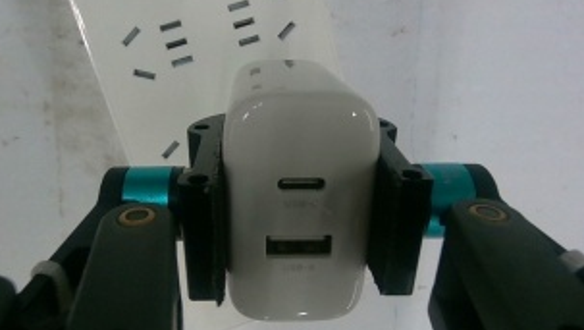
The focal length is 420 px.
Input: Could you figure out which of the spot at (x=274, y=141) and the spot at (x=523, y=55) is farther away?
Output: the spot at (x=523, y=55)
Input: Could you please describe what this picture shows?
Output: The picture shows a white charger with two USB ports held between the black jaws of a gripper with teal fittings, with a white sheet bearing small dark rectangular marks behind it.
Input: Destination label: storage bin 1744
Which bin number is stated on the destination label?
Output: Bin 1744.
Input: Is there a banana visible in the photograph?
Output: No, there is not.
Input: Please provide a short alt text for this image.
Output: A robotic gripper holds a white USB charger above a pale surface.
